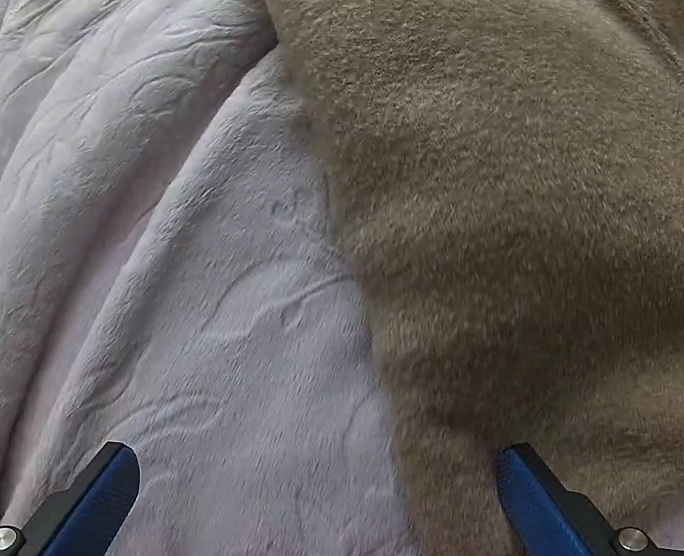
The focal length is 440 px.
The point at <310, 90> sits 11.9 cm from the camera.
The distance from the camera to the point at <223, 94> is 13.4 cm.
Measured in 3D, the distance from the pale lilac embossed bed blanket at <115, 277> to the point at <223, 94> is 6.9 cm.
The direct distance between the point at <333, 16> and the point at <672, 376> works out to 14.3 cm.
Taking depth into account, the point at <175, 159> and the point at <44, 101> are 7.1 cm apart.
